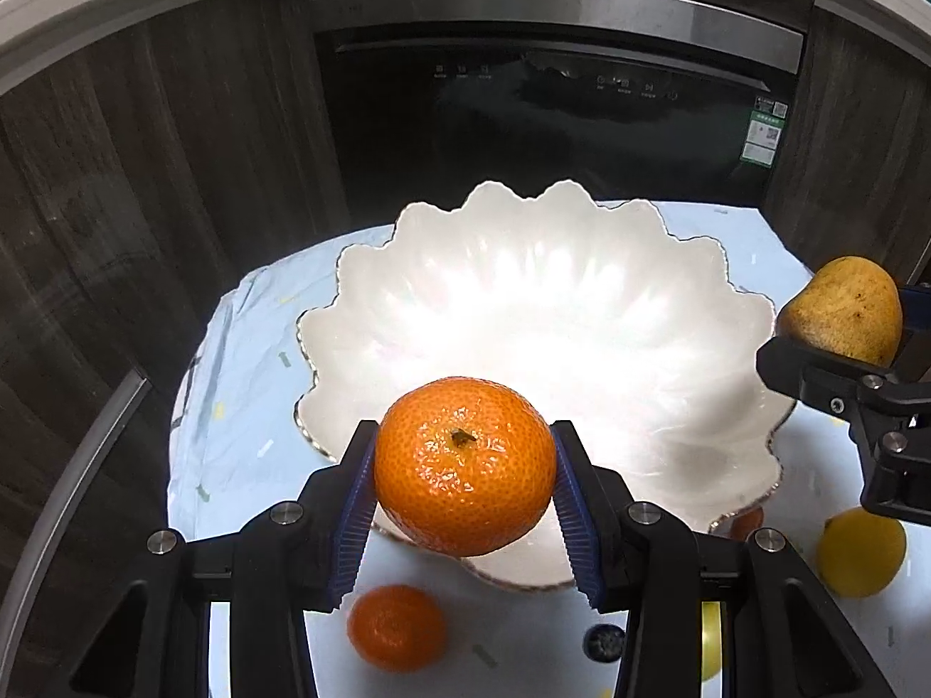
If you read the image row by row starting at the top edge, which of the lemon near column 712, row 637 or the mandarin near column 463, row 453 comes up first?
the mandarin
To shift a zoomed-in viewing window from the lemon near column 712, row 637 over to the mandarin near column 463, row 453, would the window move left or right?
left
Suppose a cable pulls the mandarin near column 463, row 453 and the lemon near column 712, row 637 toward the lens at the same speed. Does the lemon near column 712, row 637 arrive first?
no
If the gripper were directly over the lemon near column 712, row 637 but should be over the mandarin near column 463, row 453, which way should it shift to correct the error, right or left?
left
